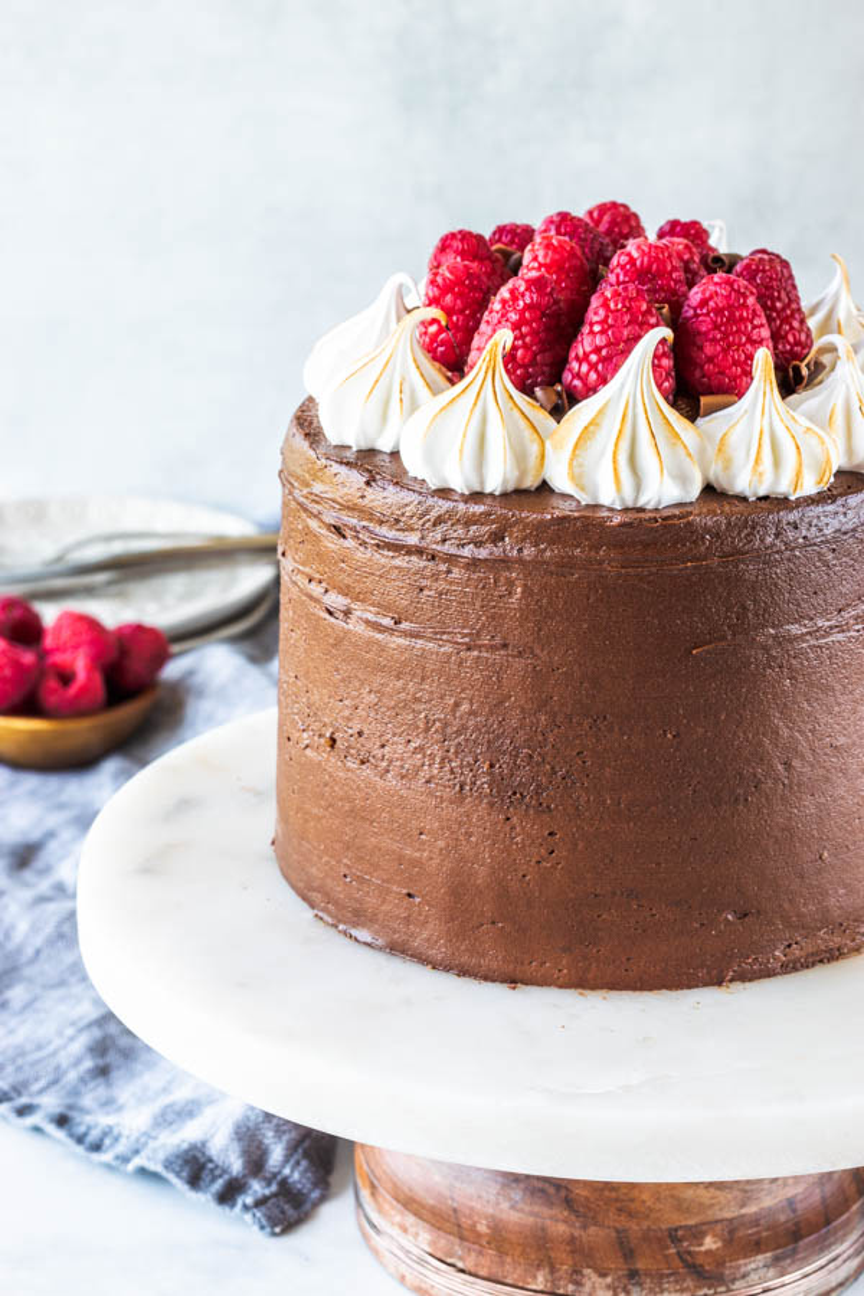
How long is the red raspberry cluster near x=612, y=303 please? 7.9 centimeters.
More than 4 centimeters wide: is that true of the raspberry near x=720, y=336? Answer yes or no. No.
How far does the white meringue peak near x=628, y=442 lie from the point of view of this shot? 50.5 centimeters.
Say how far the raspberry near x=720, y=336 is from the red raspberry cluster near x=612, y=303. 2.4 centimeters.
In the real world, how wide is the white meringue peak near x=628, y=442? 3.1 centimeters.
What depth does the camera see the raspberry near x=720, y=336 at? 51.9 centimeters.
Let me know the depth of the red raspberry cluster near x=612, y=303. 51.2 centimeters.
